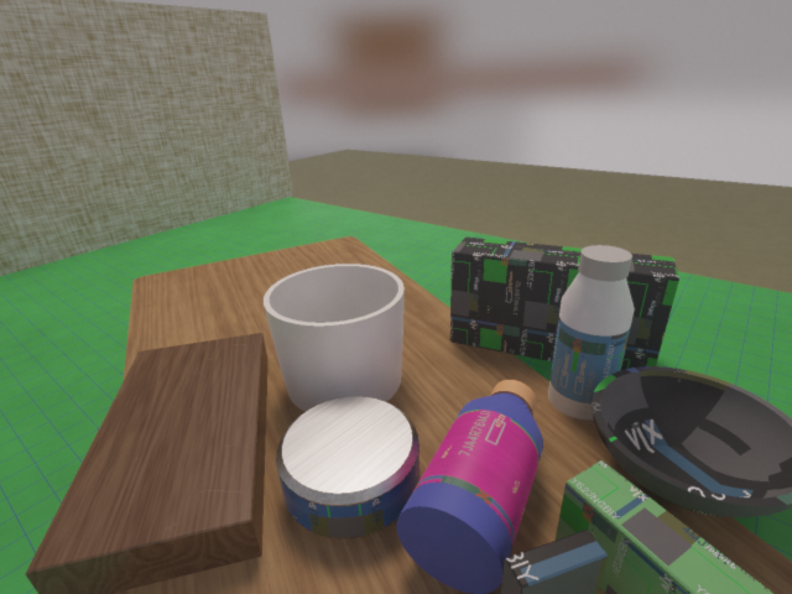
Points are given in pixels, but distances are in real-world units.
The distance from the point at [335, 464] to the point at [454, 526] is 7.8 centimeters.
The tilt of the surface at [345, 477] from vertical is 90 deg.
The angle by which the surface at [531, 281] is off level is 90 deg.
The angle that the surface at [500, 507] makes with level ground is 46 deg.
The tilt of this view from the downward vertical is 63 deg.
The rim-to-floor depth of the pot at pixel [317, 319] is 7.8 centimeters.
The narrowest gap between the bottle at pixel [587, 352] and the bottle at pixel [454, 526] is 3.4 centimeters.
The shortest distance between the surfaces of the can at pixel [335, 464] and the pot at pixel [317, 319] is 1.4 centimeters.
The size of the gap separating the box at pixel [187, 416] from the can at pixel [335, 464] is 1.2 centimeters.
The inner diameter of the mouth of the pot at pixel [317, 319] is 9.8 centimeters.
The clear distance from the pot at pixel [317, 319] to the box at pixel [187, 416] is 1.4 centimeters.
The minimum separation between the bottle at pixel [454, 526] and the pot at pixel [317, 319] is 6.9 centimeters.
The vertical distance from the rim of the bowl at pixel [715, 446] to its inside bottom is 3.9 centimeters.
